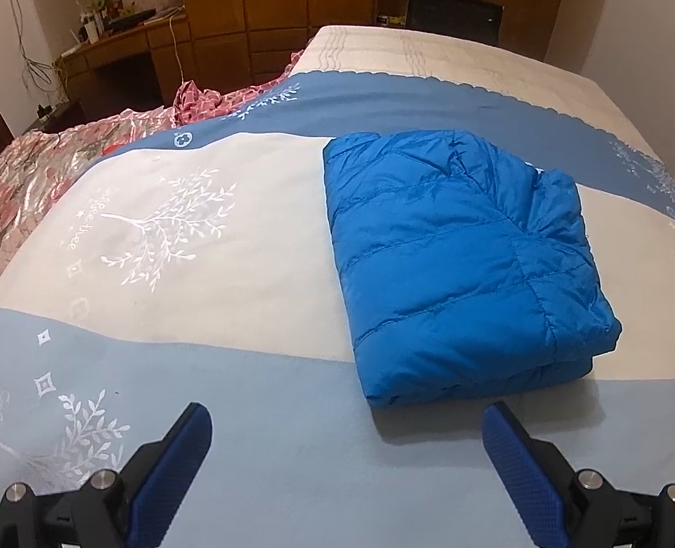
> Looking at this photo, is the blue quilted puffer jacket at x=461, y=275 farther from the camera than the spot at pixel x=113, y=207? (yes/no)
(Use missing if it's out of view.)
No.
> Point to any bedspread, then give the depth in m. (Use missing if it's out of view.)
x=172, y=339, 0.33 m
> What is the distance between the camera and the spot at pixel x=588, y=87? Round it.
Roughly 0.83 m from the viewpoint.
> Okay, the spot at pixel x=281, y=245 versus the spot at pixel x=196, y=344: which one's closer to the camera?
The spot at pixel x=196, y=344 is nearer the lens.
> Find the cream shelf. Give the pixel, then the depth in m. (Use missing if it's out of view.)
missing
